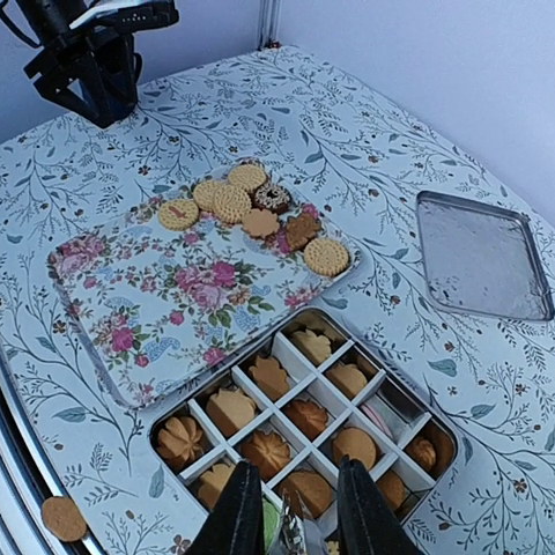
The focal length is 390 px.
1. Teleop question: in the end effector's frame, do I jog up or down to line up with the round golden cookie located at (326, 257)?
Down.
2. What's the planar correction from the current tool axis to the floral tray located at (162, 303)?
5.2 in left, 3.8 in down.
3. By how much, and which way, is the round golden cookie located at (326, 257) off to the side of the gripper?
1.3 in right.
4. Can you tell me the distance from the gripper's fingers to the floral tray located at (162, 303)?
12.2 in.
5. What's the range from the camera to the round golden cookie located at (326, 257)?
16.5 in.
